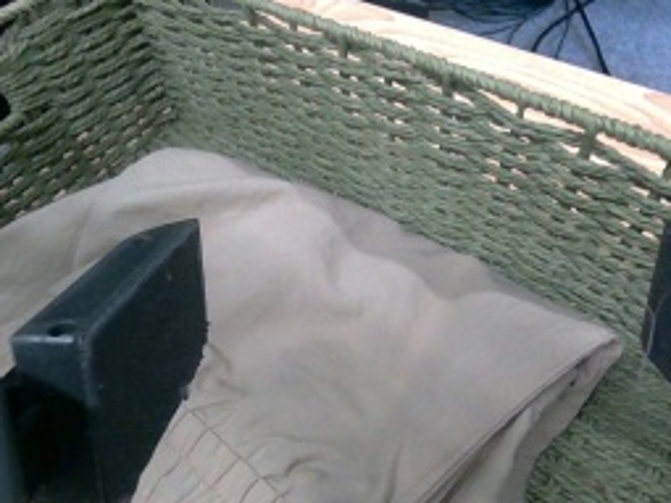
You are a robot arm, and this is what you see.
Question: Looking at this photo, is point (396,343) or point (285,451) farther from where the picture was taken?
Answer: Point (396,343).

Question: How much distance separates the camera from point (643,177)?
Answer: 18.0 centimeters.

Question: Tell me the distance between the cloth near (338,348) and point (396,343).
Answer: 2.6 centimeters.

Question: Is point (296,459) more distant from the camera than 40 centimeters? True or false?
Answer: False.

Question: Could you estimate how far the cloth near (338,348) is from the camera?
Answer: 25.8 centimeters.

